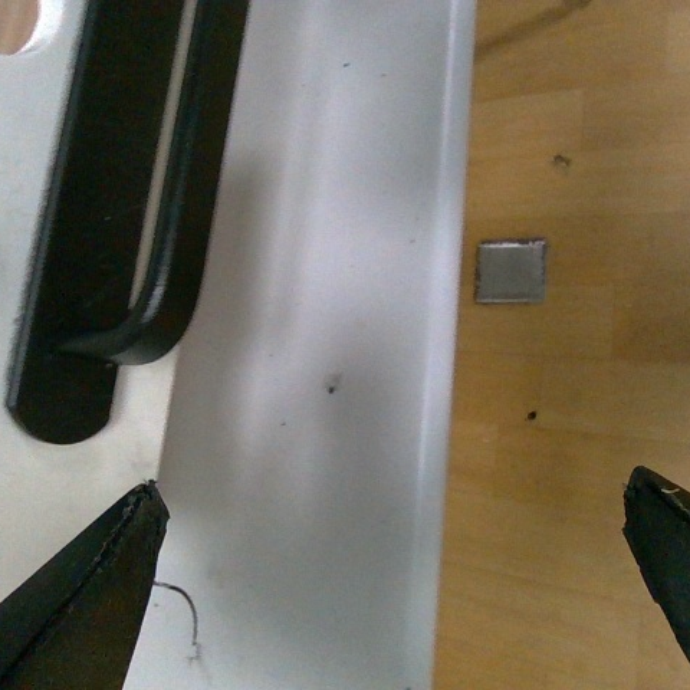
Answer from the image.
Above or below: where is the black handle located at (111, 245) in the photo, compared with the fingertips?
Above.
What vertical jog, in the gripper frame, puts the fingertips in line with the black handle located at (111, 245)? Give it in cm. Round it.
2 up
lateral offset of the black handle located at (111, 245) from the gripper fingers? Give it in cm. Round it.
6 to the left
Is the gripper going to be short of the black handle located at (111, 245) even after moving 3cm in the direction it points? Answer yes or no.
Yes.
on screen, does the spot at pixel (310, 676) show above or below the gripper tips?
Below.
